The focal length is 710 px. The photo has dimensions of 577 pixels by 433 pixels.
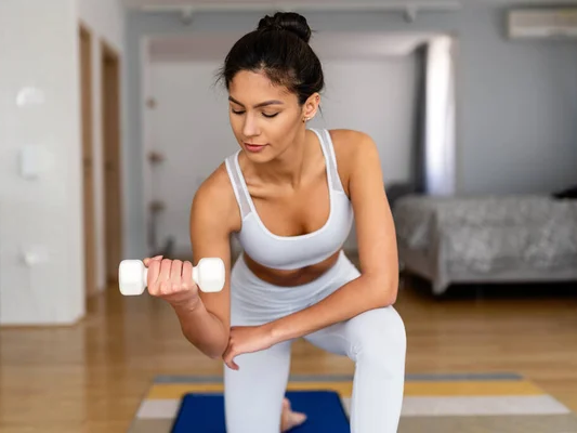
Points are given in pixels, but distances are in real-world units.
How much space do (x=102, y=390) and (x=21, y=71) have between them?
205 cm

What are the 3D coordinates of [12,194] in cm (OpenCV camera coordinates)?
(-150, -12, 383)

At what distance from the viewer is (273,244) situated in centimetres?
155

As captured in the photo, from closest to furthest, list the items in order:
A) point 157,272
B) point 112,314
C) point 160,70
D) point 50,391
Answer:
point 157,272 → point 50,391 → point 112,314 → point 160,70

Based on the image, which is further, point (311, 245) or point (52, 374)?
point (52, 374)

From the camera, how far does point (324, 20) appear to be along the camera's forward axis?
6327mm

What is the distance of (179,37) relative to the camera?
6431mm

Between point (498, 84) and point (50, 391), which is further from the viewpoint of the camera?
point (498, 84)

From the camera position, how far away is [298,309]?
179 centimetres

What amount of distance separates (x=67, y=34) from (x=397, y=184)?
14.2ft

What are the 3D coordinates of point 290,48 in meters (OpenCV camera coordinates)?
(0.00, -0.32, 1.35)

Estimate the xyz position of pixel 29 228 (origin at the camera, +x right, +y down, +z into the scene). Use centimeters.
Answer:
(-142, 7, 385)

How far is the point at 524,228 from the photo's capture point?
4475 mm

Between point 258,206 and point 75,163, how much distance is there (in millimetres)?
2738

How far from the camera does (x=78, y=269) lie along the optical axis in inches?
159

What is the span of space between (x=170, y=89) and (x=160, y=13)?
2.18m

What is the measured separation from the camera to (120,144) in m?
6.08

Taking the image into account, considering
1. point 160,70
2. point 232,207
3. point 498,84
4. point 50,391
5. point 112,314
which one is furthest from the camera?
point 160,70

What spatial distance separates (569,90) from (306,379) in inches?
197

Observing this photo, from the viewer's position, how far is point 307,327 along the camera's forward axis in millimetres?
1430

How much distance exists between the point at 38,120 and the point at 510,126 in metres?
4.39

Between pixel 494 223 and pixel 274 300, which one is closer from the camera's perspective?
pixel 274 300

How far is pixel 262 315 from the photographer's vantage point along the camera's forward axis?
1.79 m
